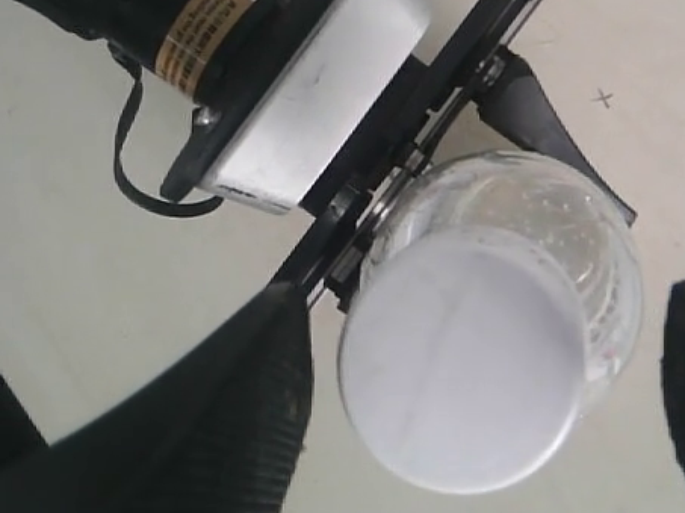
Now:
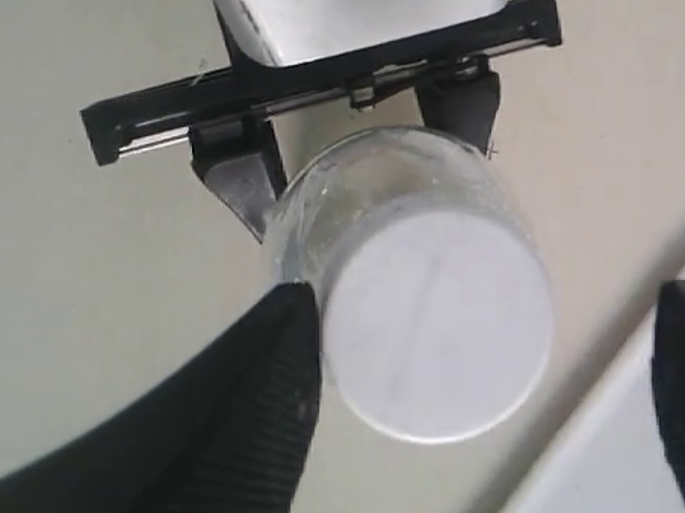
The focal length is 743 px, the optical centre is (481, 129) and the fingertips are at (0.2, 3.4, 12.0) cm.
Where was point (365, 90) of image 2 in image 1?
[412, 156]
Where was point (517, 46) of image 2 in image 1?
[526, 13]
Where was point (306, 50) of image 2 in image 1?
[302, 180]
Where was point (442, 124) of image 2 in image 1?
[504, 131]
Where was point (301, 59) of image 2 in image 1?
[305, 189]
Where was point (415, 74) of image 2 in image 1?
[454, 107]
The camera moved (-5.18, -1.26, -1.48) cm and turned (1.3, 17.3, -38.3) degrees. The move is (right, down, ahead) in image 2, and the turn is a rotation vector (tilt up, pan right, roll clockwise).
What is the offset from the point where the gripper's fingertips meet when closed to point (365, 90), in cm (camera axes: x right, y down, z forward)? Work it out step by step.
Same point in image 1: (412, 156)
Lens distortion: small
Corrected for the turn = (412, 156) rotated by (-1.3, -17.3, 38.3) degrees = (181, 46)
Shift in x = 181 − 365 = -184 px
Pixels from centre = 181 − 481 = -300 px
Depth = (focal length × move right − pixels from centre × move ahead) ÷ shift = (743 × (-5.18) − (-300) × (-1.48)) ÷ (-184) = (-3848.74 − 444) ÷ (-184) = -4292.74 ÷ (-184) = 23.3 cm
Right of the camera = (x − centre x) × depth ÷ focal length = (365 − 481) × 23.3 ÷ 743 = -3.6 cm
Down from the camera = (y − centre y) × depth ÷ focal length = (90 − 129) × 23.3 ÷ 743 = -1.2 cm
Offset = (right, down, depth) − fingertips = (-3.6, -1.2, 23.3) − (0.2, 3.4, 12.0) = (-3.8, -4.6, 11.3) cm
Between the fingers? no
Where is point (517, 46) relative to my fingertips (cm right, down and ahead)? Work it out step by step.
Same point in image 1: (526, 13)
Lens distortion: small
Corrected for the turn = (526, 13) rotated by (-1.3, -17.3, 38.3) degrees = (374, 8)
Shift in x = 374 − 517 = -143 px
Pixels from centre = 374 − 481 = -107 px
Depth = (focal length × move right − pixels from centre × move ahead) ÷ shift = (743 × (-5.18) − (-107) × (-1.48)) ÷ (-143) = (-3848.74 − 158.36) ÷ (-143) = -4007.1 ÷ (-143) = 28.0 cm
Right of the camera = (x − centre x) × depth ÷ focal length = (517 − 481) × 28.0 ÷ 743 = 1.4 cm
Down from the camera = (y − centre y) × depth ÷ focal length = (46 − 129) × 28.0 ÷ 743 = -3.1 cm
Offset = (right, down, depth) − fingertips = (1.4, -3.1, 28.0) − (0.2, 3.4, 12.0) = (1.2, -6.5, 16.0) cm
Between the fingers? no
